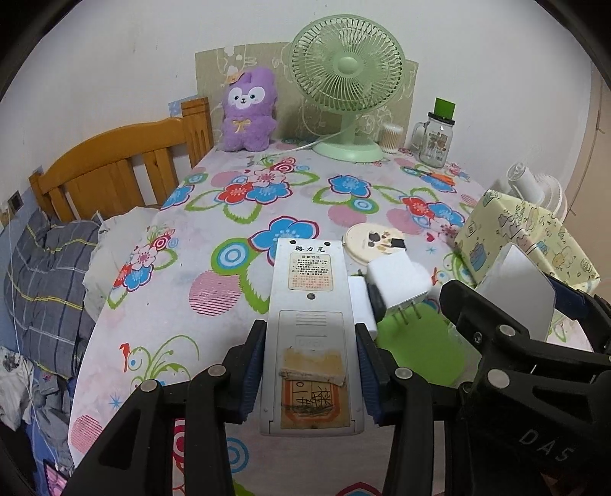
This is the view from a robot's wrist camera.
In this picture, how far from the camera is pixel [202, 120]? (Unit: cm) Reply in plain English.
Estimated at 47.8 cm.
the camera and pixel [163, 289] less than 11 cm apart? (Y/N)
N
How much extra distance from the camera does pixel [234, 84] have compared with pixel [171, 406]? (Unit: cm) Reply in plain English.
35.8 cm.
